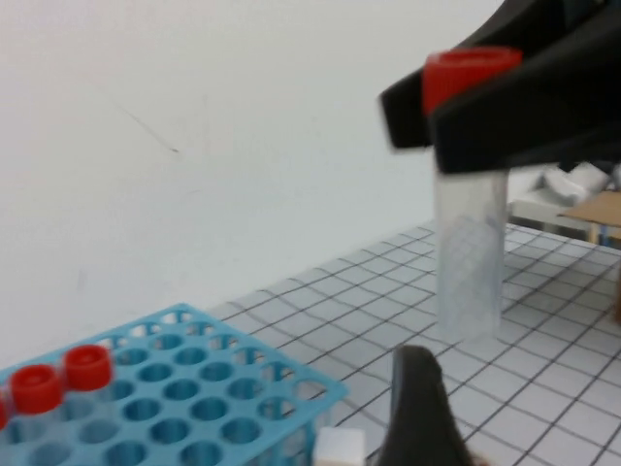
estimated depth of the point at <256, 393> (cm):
43.2
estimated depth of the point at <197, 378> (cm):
44.0
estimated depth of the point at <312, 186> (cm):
77.0
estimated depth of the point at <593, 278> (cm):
85.0
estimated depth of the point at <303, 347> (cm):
61.1
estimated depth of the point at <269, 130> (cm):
68.9
